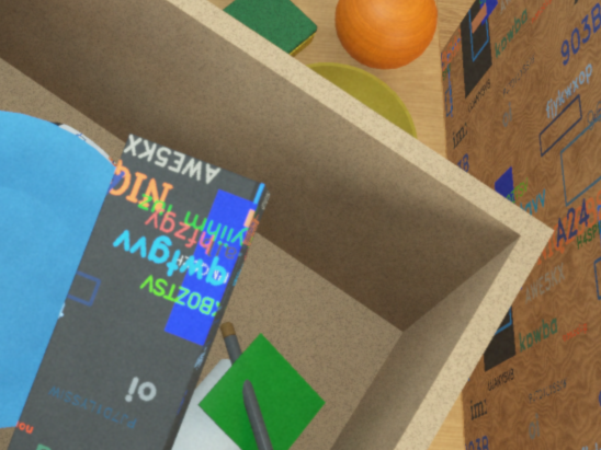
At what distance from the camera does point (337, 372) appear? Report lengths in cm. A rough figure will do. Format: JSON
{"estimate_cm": 74}
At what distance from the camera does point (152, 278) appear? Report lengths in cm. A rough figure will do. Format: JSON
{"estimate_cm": 49}
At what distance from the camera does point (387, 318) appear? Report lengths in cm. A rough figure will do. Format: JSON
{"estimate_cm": 75}
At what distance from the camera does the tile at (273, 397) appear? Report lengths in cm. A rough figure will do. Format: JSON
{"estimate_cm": 65}
